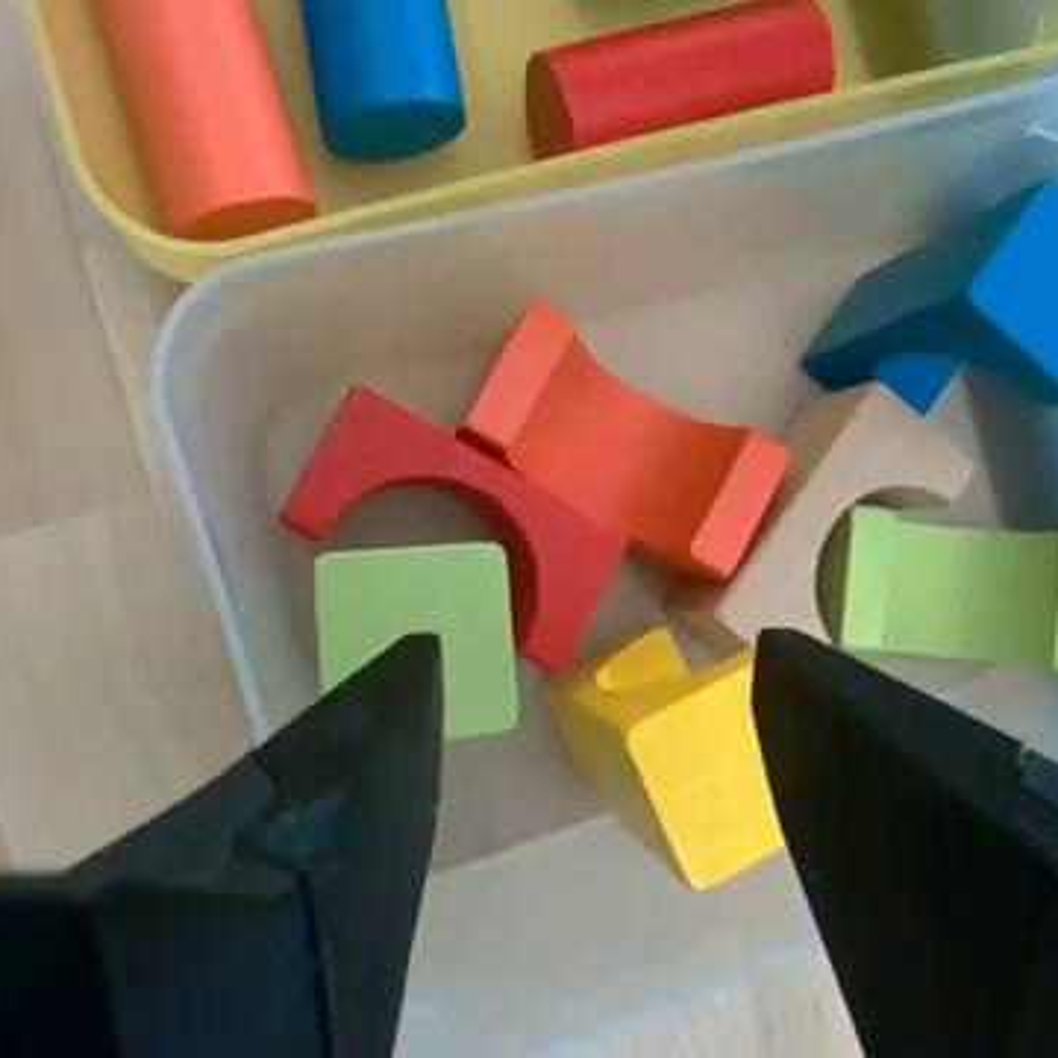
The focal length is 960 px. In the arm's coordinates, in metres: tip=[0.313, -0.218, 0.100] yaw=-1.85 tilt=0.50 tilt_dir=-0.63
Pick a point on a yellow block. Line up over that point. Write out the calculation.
Yellow block: pixel (656, 721)
Where the gripper would land: (522, 683)
Offset right in the image ≈ 0.023 m
Offset up in the image ≈ -0.006 m
Image right, in the arm's axes = (cos(yaw), sin(yaw)) = (cos(-1.85), sin(-1.85)) = (-0.276, -0.961)
Image up, in the arm's axes = (-sin(yaw), cos(yaw)) = (0.961, -0.276)
Move = offset right × image right + offset up × image up = 0.023 × (-0.276, -0.961) + (-0.006) × (0.961, -0.276) = (-0.012, -0.020) m
Goal = tip + move = (0.313, -0.218) + (-0.012, -0.020) = (0.301, -0.238) m
Distance to move = √((-0.012)² + (-0.020)²) = 0.023 m
Lined up already (within 0.02 m)? 0.023 ≥ 0.02, so no
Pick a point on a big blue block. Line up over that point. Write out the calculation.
Big blue block: pixel (1015, 298)
Where the gripper would land: (522, 683)
Offset right in the image ≈ 0.088 m
Offset up in the image ≈ 0.066 m
Image right, in the arm's axes = (cos(yaw), sin(yaw)) = (cos(-1.85), sin(-1.85)) = (-0.276, -0.961)
Image up, in the arm's axes = (-sin(yaw), cos(yaw)) = (0.961, -0.276)
Move = offset right × image right + offset up × image up = 0.088 × (-0.276, -0.961) + 0.066 × (0.961, -0.276) = (0.039, -0.103) m
Goal = tip + move = (0.313, -0.218) + (0.039, -0.103) = (0.352, -0.321) m
Distance to move = √(0.039² + (-0.103)²) = 0.110 m
Lined up already (within 0.02 m)? 0.110 ≥ 0.02, so no
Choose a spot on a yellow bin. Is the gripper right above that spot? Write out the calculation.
Yellow bin: pixel (897, 45)
Where the gripper would land: (522, 683)
Offset right in the image ≈ 0.097 m
Offset up in the image ≈ 0.143 m
Image right, in the arm's axes = (cos(yaw), sin(yaw)) = (cos(-1.85), sin(-1.85)) = (-0.276, -0.961)
Image up, in the arm's axes = (-sin(yaw), cos(yaw)) = (0.961, -0.276)
Move = offset right × image right + offset up × image up = 0.097 × (-0.276, -0.961) + 0.143 × (0.961, -0.276) = (0.111, -0.133) m
Goal = tip + move = (0.313, -0.218) + (0.111, -0.133) = (0.424, -0.351) m
Distance to move = √(0.111² + (-0.133)²) = 0.173 m
Lined up (within 0.02 m)? 0.173 ≥ 0.02, so no
